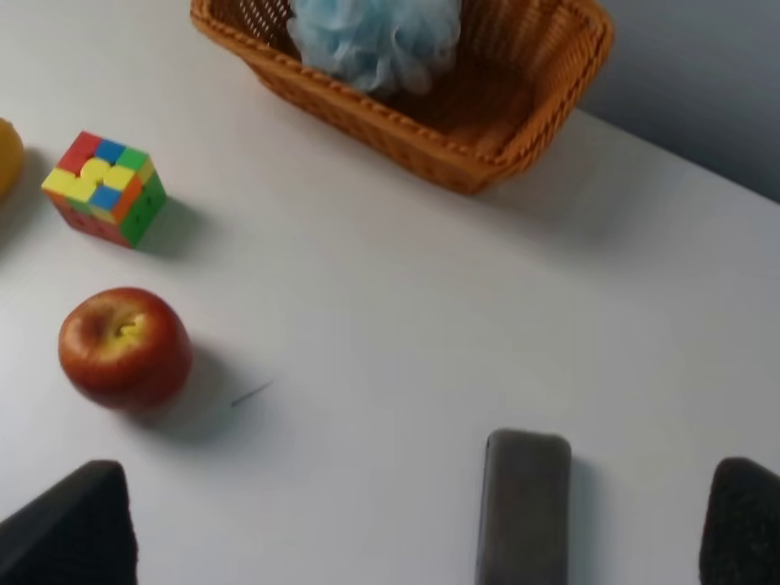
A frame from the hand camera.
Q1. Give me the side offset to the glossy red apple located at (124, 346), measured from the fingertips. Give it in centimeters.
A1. 16.1 cm left to line up with the glossy red apple located at (124, 346).

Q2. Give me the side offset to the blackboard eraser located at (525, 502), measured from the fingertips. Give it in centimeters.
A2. 8.1 cm right to line up with the blackboard eraser located at (525, 502).

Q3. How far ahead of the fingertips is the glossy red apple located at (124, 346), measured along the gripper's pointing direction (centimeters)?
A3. 30.1 cm more.

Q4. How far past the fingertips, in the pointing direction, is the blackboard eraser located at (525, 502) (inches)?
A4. 10.6 in from the fingertips.

